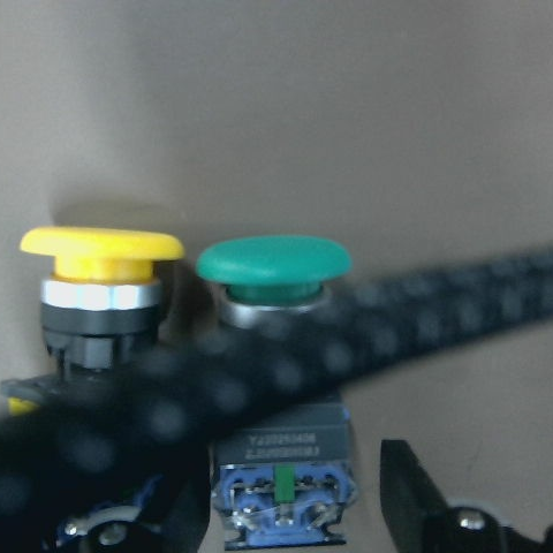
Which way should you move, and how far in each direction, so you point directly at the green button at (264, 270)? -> 8mm to the left, 63mm up
